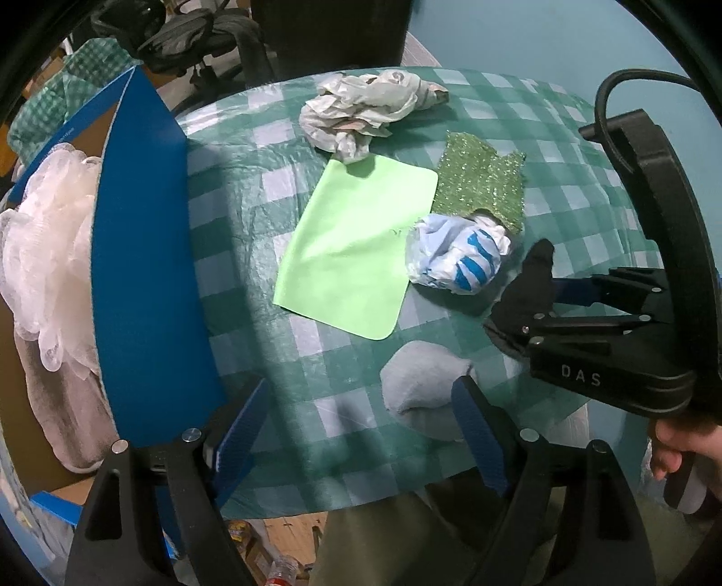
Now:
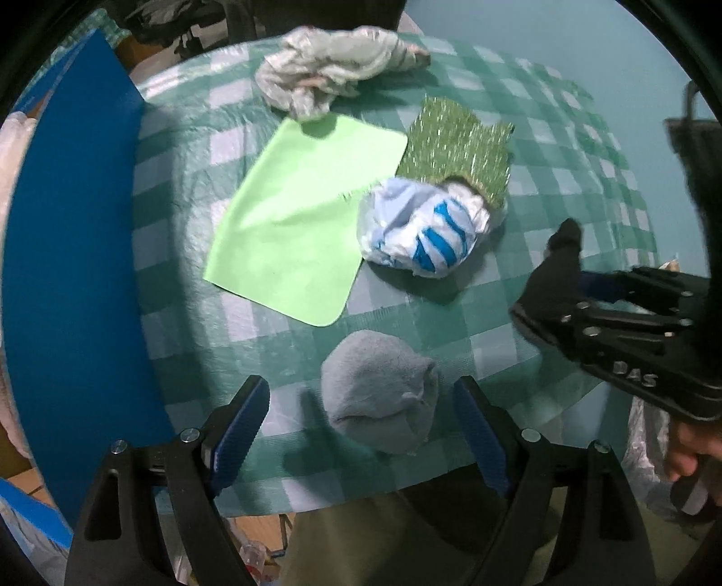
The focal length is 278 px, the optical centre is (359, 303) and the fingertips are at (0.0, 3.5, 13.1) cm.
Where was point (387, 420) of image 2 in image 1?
[442, 413]
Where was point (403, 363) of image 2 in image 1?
[447, 366]
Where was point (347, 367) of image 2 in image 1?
[406, 369]
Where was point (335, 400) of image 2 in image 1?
[398, 397]
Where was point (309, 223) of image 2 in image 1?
[362, 254]
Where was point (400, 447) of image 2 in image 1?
[451, 436]
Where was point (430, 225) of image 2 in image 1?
[465, 253]
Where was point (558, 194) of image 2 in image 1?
[569, 210]
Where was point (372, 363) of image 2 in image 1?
[426, 365]
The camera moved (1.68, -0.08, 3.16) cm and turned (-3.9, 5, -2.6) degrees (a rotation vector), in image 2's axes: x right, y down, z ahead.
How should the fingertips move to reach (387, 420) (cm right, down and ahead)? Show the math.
In image 1: (442, 413)
Lens distortion: too large to triangulate
Depth by eye ≈ 11.2 cm
Right of the camera ≈ 1.2 cm
Down from the camera ≈ 5.0 cm
Offset = (right, down, depth) - fingertips = (1.2, 5.0, 11.2) - (0.0, 3.5, 13.1) = (1.2, 1.5, -1.9) cm
Between the fingers? maybe
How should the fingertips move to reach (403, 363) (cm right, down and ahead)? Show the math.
In image 1: (447, 366)
Lens distortion: too large to triangulate
Depth by eye ≈ 12.0 cm
Right of the camera = (x - centre x) · depth / focal length = (403 - 359) · 12.0 / 278 = 1.9 cm
Down from the camera = (y - centre y) · depth / focal length = (363 - 303) · 12.0 / 278 = 2.6 cm
Offset = (right, down, depth) - fingertips = (1.9, 2.6, 12.0) - (0.0, 3.5, 13.1) = (1.9, -0.9, -1.1) cm
Between the fingers? maybe
